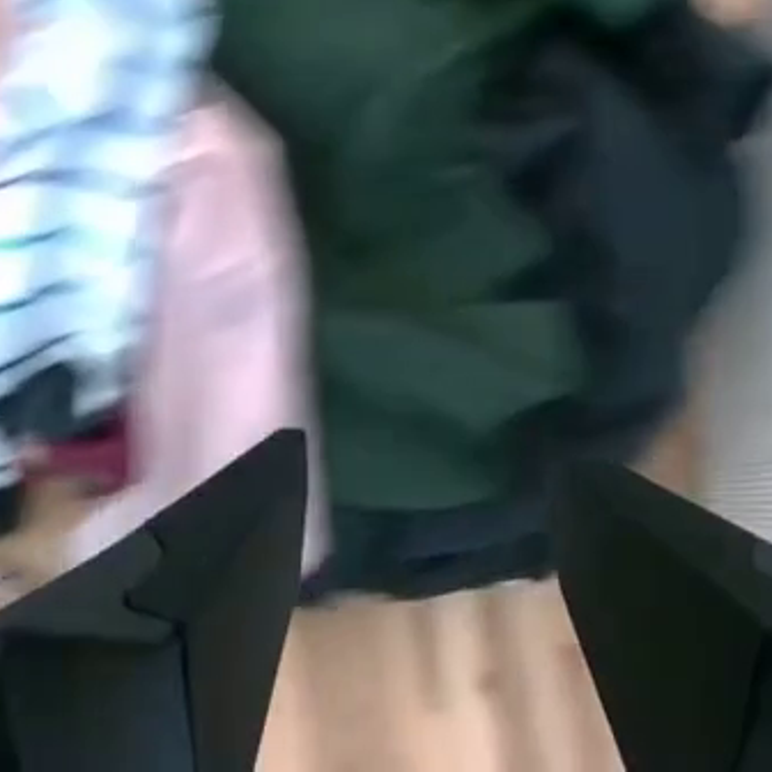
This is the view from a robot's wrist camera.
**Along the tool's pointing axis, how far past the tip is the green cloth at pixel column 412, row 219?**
Something like 13.7 cm.

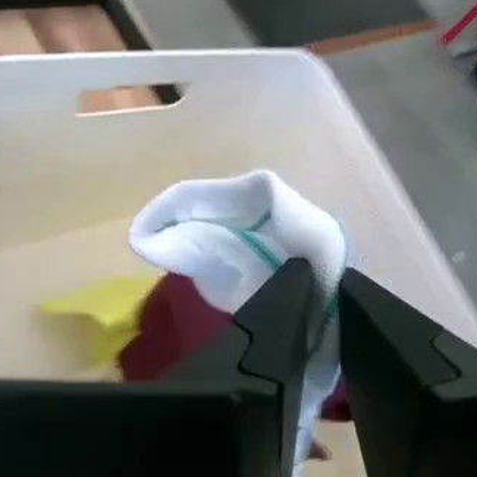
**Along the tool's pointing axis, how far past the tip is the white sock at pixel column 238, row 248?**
Something like 1.3 cm.

